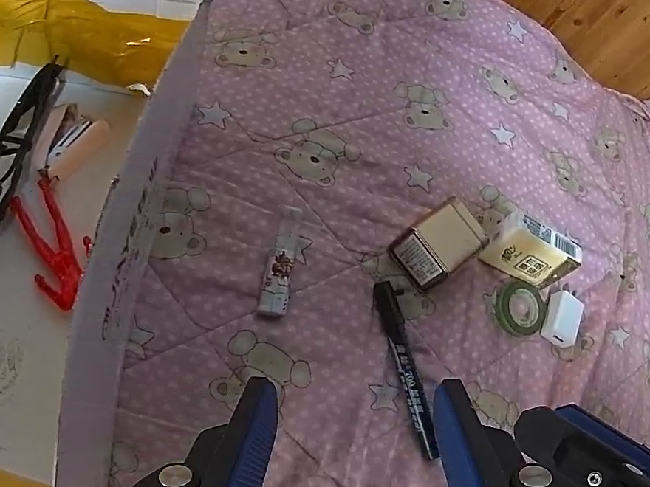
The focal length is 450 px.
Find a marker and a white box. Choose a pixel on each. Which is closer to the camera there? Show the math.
Marker: at (405, 370), depth ≈ 31.3 cm
White box: at (133, 229), depth ≈ 22.1 cm
Compare the depths: 22.1 < 31.3
Answer: white box
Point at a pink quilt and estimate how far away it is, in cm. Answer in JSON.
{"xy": [428, 68], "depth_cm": 42.4}
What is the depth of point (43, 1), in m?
0.213
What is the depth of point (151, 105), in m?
0.192
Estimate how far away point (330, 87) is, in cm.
38.3
